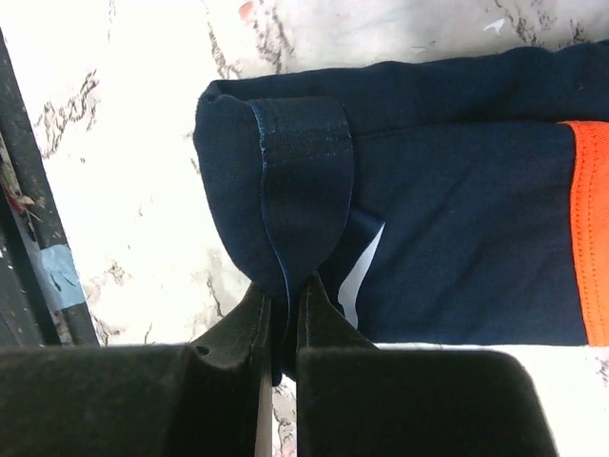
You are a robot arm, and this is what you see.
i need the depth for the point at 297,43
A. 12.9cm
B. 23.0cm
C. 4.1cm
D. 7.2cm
A

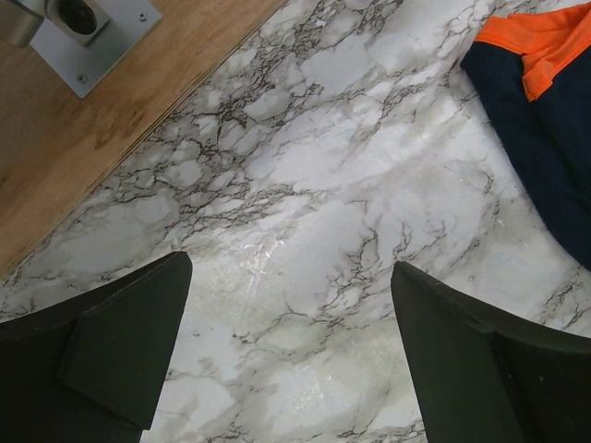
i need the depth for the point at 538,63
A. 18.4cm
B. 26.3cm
B

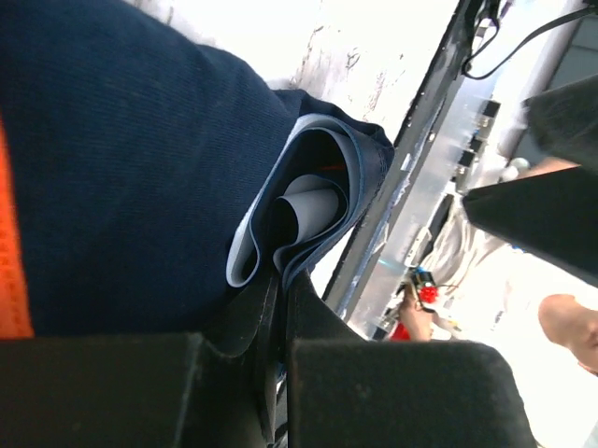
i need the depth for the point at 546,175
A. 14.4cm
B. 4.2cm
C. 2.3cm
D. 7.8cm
A

